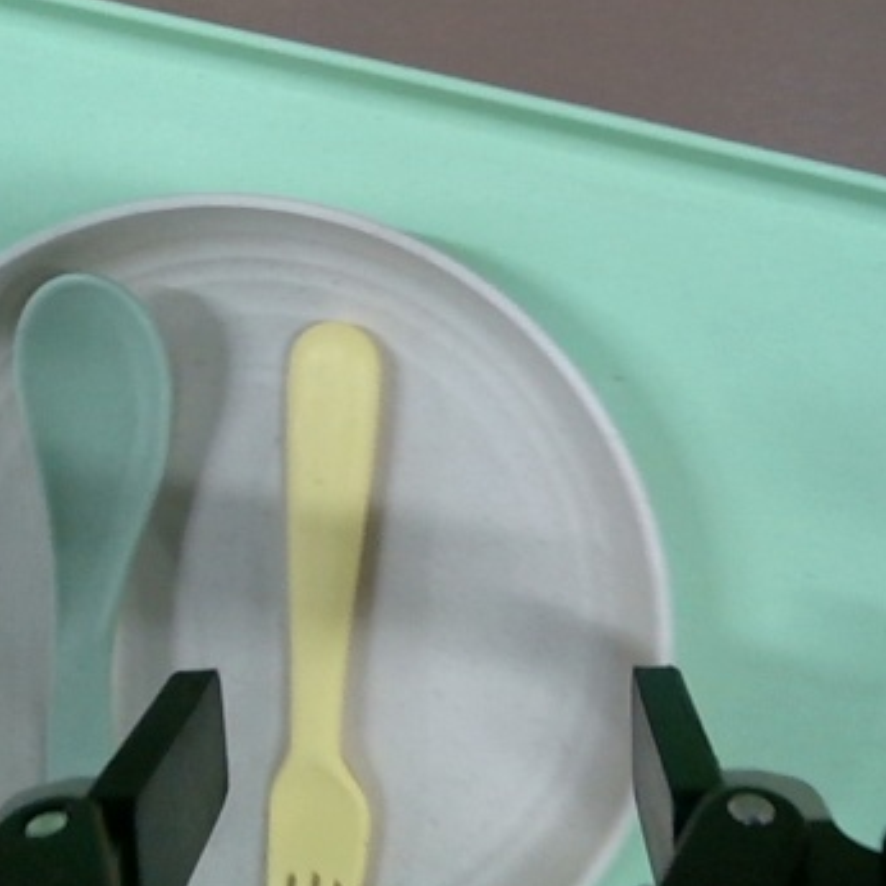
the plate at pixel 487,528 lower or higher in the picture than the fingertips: higher
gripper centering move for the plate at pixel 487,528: 1.0 cm to the right, then 0.7 cm up
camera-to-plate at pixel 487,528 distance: 24.2 cm
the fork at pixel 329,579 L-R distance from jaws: 2.8 cm to the left
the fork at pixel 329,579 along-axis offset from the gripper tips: 7.7 cm
